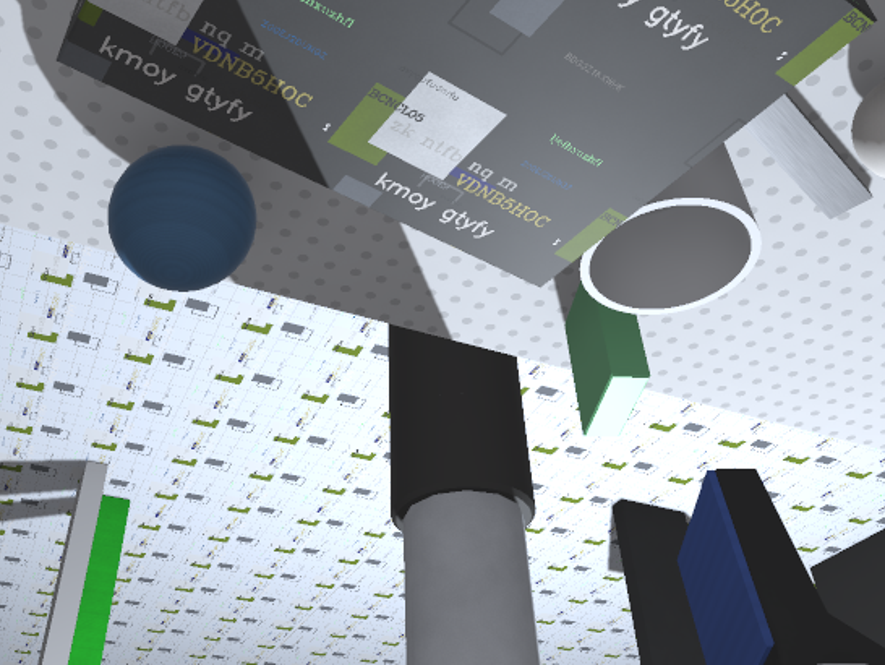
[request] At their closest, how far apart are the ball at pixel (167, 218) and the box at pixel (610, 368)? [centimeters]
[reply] 15.2 centimeters.
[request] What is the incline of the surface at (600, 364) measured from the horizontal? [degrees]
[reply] 89 deg.
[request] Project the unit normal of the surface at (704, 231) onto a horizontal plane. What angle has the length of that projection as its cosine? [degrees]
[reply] 1 deg.
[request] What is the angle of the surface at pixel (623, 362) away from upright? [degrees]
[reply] 0 deg.
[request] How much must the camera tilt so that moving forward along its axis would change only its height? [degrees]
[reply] 53 deg.
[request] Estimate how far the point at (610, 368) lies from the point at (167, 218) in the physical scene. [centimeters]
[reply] 18.8 centimeters.
